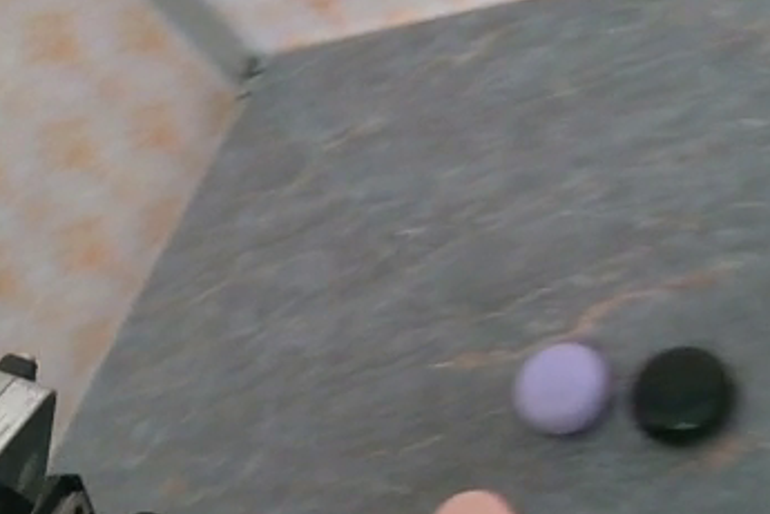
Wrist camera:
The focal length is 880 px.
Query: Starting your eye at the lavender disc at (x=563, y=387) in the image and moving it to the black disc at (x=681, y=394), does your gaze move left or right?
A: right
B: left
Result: A
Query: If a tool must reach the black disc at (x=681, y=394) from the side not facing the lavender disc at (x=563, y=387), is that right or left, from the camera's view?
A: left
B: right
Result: B
